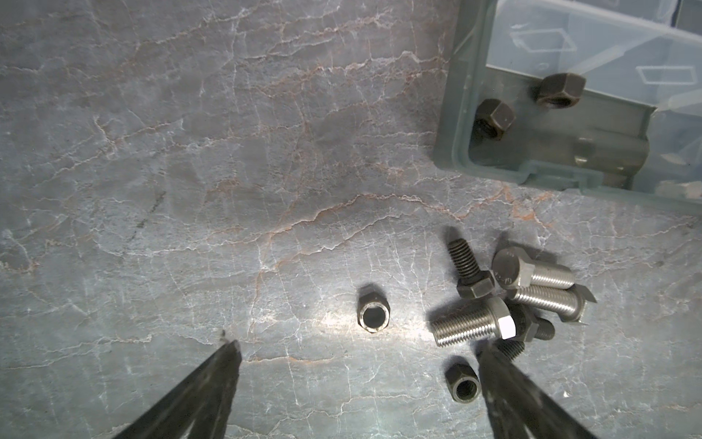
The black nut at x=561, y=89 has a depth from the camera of 138 millimeters.
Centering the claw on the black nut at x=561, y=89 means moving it 115 millimeters right and 86 millimeters up.
